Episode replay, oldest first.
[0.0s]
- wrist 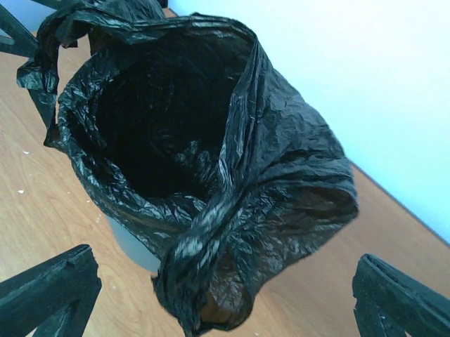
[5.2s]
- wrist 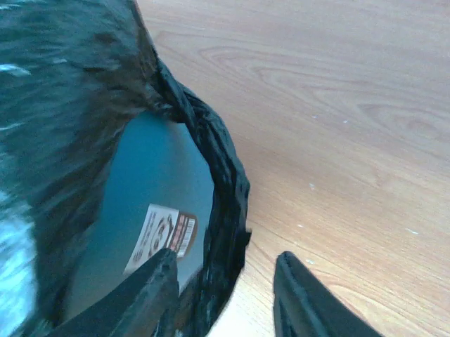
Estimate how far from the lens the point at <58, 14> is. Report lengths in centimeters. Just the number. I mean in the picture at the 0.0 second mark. 21.3
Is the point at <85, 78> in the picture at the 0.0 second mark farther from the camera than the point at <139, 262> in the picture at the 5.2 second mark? yes
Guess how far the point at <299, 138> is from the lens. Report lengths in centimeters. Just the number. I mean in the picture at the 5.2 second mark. 32.8
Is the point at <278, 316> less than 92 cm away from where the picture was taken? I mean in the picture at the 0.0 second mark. yes
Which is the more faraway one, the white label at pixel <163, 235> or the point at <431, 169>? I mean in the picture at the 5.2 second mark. point at <431, 169>
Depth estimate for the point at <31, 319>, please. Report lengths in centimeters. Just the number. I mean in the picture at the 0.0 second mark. 6.4
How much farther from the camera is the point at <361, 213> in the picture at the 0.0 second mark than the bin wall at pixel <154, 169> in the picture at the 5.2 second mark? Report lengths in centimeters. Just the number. 47.0
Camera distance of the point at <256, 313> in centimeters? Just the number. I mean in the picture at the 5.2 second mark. 28.8
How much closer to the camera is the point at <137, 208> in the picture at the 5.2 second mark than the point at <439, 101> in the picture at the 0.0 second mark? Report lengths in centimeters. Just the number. 39.3
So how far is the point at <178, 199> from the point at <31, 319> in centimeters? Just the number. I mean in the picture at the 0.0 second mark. 14.4
